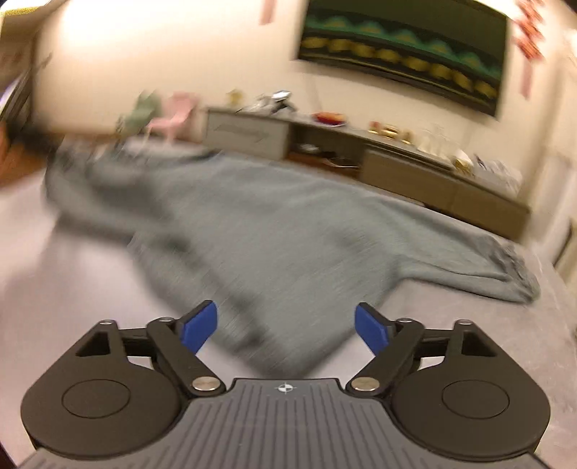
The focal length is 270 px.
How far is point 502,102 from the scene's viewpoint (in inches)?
47.45

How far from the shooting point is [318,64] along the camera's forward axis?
149.5 cm

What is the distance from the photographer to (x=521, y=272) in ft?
1.187

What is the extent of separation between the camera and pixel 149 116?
200.9 cm

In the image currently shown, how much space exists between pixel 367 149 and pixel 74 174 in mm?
1373

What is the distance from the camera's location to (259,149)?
5.126 ft

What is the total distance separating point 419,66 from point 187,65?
5.616ft

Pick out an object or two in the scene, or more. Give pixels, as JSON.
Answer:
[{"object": "table", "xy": [481, 310]}, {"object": "hoodie", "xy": [270, 234]}]

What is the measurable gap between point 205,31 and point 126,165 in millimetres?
1875

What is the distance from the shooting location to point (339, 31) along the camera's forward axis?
4.172 ft

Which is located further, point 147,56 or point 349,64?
point 147,56

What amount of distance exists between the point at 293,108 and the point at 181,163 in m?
1.413

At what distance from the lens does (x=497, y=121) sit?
1.284 m

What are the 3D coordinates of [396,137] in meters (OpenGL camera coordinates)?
(0.694, 0.692, -1.573)

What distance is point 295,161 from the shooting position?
1584 millimetres

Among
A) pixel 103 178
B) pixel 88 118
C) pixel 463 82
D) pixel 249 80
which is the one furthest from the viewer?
pixel 88 118

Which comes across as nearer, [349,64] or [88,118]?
[349,64]

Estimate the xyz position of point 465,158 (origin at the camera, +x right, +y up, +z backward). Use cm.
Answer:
(116.0, 56.6, -145.4)
